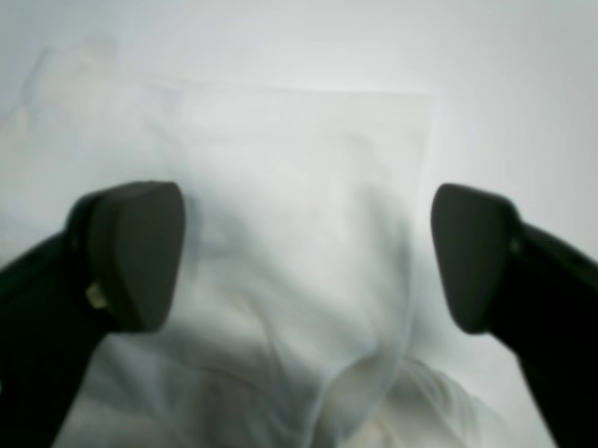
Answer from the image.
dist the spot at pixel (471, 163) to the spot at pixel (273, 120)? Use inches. 3.8 in
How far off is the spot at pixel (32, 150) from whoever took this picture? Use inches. 6.5 in
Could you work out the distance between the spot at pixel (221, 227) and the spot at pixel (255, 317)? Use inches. 1.8 in
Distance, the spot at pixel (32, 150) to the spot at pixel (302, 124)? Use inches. 4.9 in
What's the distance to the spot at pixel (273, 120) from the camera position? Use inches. 6.5 in
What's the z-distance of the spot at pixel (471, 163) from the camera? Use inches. 6.7 in
